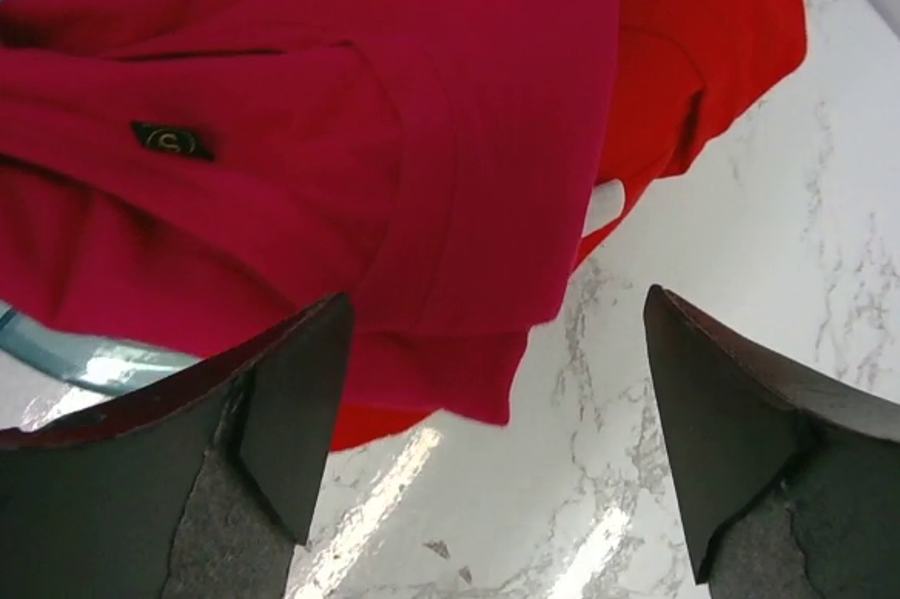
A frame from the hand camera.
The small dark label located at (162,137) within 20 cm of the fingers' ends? Yes
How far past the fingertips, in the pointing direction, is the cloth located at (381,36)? 3.7 in
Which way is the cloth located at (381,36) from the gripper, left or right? Left
